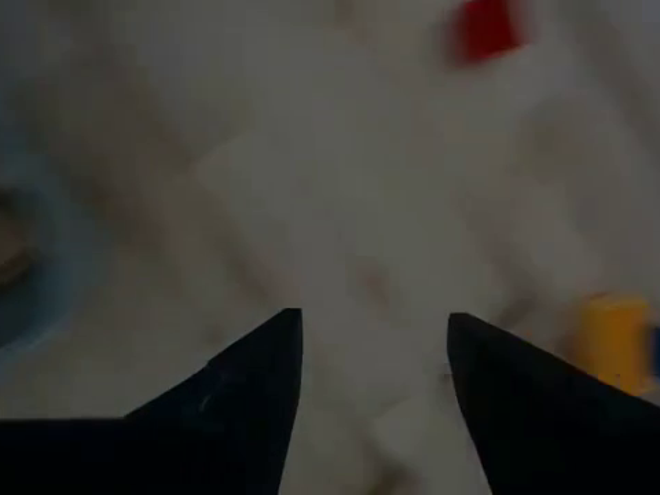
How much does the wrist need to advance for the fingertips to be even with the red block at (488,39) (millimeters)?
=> roughly 174 mm
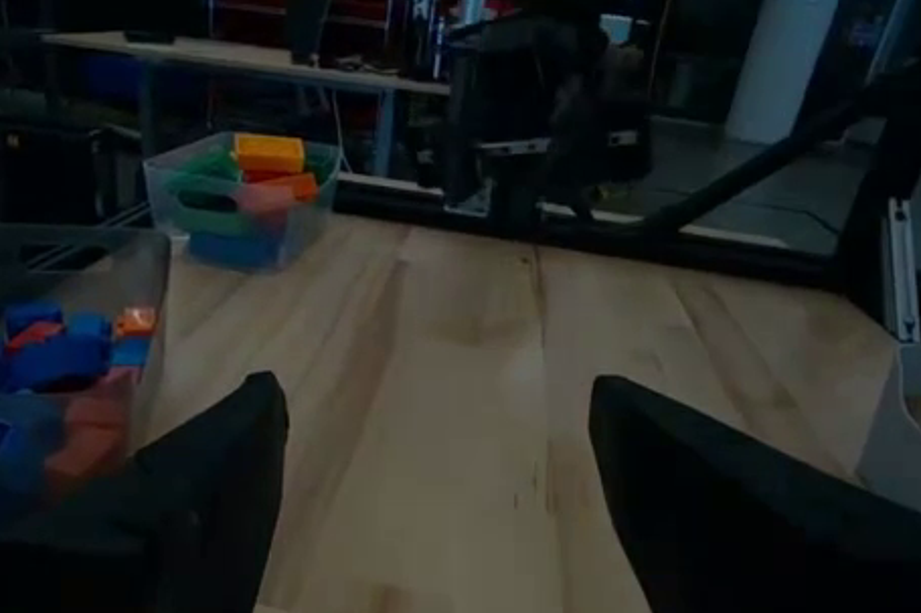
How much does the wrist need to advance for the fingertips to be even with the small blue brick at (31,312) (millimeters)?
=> roughly 273 mm
